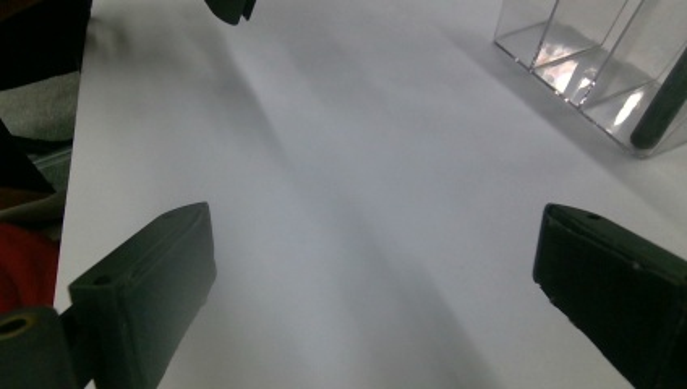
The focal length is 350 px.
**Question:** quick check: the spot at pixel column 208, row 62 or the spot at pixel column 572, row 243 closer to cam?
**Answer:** the spot at pixel column 572, row 243

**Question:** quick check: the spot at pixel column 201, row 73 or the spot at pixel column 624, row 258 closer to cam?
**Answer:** the spot at pixel column 624, row 258

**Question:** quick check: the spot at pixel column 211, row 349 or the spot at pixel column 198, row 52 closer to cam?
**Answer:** the spot at pixel column 211, row 349

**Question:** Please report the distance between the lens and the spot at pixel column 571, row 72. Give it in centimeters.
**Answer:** ~19.6 cm

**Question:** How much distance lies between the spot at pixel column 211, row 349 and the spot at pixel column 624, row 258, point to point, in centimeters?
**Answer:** ~14.3 cm

